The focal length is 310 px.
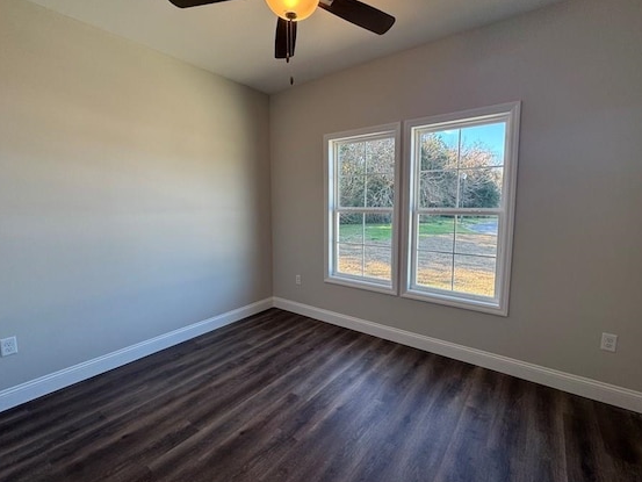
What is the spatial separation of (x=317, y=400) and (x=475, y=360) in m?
1.37

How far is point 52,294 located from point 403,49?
3372 mm

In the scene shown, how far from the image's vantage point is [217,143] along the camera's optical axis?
10.6ft

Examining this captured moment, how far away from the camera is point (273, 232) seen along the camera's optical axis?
393 centimetres

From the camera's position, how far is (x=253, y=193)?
12.0ft

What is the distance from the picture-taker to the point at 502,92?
7.41ft

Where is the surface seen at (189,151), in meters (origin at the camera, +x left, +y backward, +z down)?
(1.28, -3.00, -0.87)

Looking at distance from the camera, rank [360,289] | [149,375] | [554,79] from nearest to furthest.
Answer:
1. [554,79]
2. [149,375]
3. [360,289]

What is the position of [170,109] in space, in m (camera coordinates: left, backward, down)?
(1.38, -2.81, -1.20)

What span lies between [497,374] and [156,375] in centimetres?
270

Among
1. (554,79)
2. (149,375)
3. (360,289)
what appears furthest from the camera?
(360,289)

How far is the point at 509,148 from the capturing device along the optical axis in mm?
2287

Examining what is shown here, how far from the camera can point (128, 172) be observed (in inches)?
102

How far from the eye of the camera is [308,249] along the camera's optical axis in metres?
3.62

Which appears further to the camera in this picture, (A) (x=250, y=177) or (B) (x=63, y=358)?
(A) (x=250, y=177)

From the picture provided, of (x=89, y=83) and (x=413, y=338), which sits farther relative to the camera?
(x=413, y=338)

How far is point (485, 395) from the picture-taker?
85.5 inches

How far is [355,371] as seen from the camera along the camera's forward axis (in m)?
2.52

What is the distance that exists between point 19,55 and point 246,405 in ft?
8.98

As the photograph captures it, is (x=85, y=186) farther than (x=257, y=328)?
No

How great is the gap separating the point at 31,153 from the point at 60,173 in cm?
19

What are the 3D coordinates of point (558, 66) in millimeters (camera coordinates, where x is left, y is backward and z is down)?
(-1617, -2048, -1184)

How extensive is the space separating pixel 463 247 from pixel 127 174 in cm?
291
